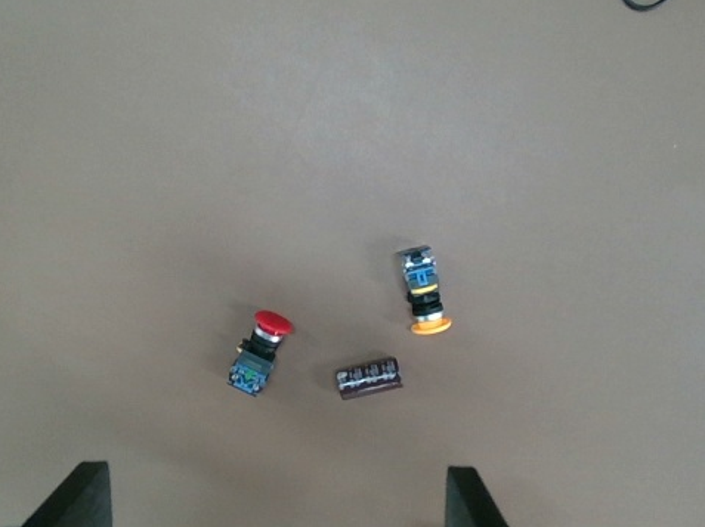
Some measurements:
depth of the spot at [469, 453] approx. 589 mm
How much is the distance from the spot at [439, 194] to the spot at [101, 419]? approx. 418 mm
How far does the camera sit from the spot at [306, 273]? approx. 564 mm
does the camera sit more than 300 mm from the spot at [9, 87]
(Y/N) Y
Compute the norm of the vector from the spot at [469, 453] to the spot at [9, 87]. approx. 586 mm
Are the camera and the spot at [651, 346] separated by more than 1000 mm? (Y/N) N
